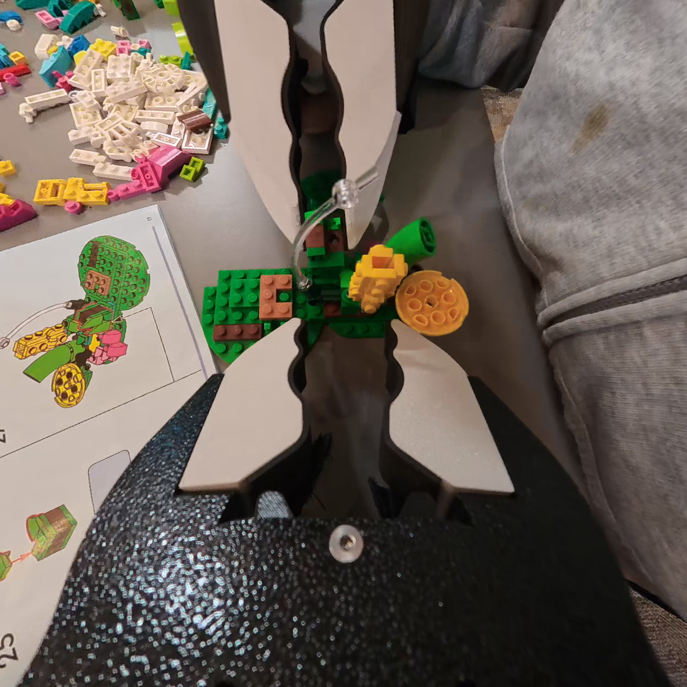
Tell me the distance from the camera to the spot at pixel (204,156). 19.1 cm
ok so the spot at pixel (645,268) and the spot at pixel (562,144), which one is further away from the camera in this shot the spot at pixel (562,144)
Judging from the image, how far is the spot at pixel (377,186) from the spot at pixel (645,268)? 10.3 cm
The spot at pixel (377,186) is how far from the camera? 12.5 cm
Quick check: how far is the spot at pixel (656,363) from the spot at pixel (562,144)? 10.5 cm
What's the distance between the spot at pixel (204,156) and the spot at pixel (521,16)? 22.9 cm
